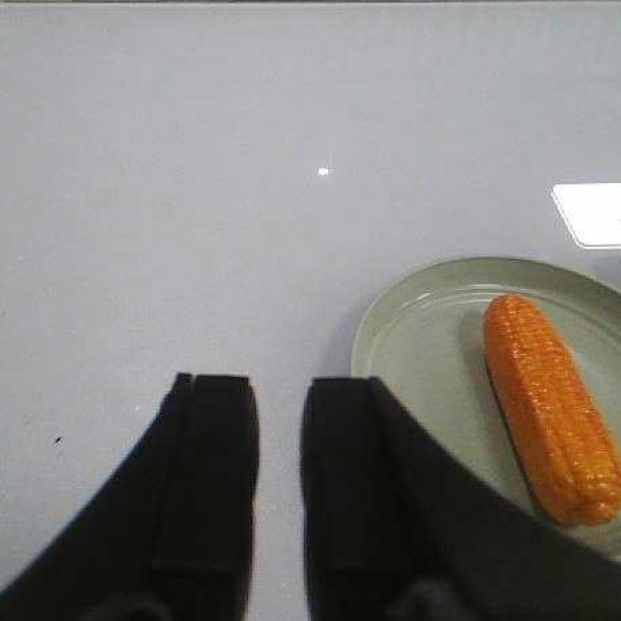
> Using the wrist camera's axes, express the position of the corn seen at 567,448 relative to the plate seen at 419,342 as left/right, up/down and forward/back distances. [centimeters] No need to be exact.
right by 5 cm, down by 4 cm, back by 9 cm
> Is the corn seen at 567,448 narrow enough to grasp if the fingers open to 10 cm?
yes
